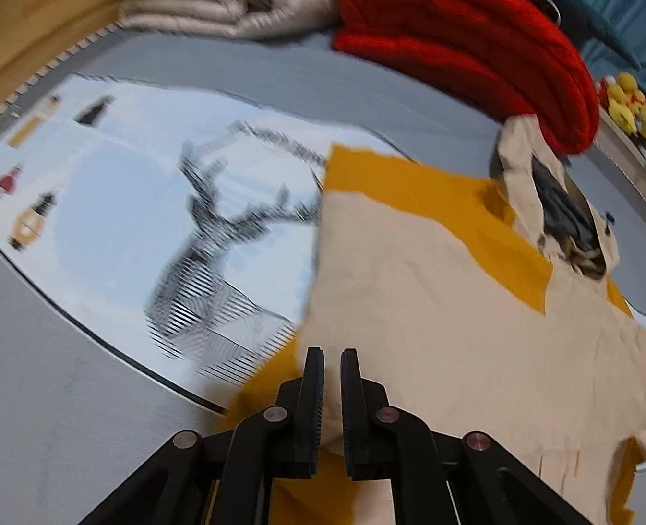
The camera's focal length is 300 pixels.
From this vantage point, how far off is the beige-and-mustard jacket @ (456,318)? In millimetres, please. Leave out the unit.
221

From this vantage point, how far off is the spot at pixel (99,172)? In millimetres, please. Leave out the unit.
250

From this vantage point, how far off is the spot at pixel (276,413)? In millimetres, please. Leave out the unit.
78

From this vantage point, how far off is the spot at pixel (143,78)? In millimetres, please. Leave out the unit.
346

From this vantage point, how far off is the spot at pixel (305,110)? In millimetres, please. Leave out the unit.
346

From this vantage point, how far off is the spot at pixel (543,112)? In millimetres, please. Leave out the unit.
406

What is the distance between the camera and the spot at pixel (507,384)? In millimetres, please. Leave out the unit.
208

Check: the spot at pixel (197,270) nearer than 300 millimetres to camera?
yes

